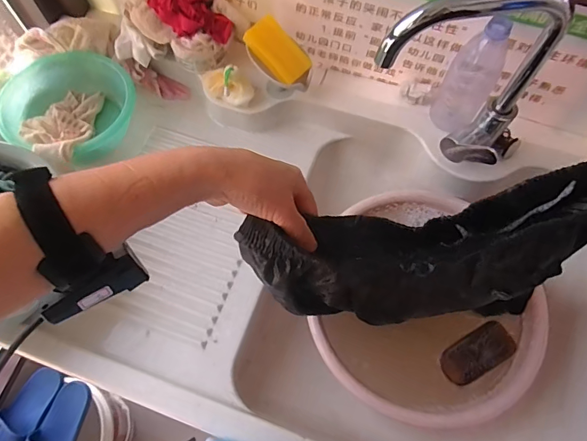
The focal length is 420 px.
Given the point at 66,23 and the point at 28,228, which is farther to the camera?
the point at 66,23

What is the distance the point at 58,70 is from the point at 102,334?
0.496m

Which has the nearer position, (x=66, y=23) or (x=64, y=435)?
(x=66, y=23)

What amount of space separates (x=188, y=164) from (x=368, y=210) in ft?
1.630

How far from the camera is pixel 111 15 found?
0.833 metres

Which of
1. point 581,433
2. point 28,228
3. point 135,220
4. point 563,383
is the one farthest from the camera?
point 563,383

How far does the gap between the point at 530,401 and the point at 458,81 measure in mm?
538

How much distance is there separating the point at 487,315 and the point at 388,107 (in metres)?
0.390

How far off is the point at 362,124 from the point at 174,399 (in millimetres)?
550

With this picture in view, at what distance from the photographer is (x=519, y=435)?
68.4 centimetres

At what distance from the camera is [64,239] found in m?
0.252

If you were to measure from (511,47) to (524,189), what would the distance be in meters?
0.391

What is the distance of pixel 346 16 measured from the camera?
657mm

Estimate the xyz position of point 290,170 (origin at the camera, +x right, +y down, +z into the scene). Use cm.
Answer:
(-0.3, -4.1, 34.3)

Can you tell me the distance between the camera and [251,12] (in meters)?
0.704

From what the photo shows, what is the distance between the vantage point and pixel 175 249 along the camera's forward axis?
652 millimetres

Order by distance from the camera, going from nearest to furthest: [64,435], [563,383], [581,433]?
[581,433] < [563,383] < [64,435]

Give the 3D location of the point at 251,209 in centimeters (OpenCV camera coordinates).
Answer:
(-3.3, -0.9, 32.4)

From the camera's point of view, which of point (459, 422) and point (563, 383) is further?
point (563, 383)

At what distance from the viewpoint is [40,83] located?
75.4 centimetres

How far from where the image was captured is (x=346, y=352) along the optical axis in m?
0.652

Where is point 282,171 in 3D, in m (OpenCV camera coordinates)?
(-0.010, -0.039, 0.334)

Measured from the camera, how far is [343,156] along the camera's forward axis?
81.0 centimetres
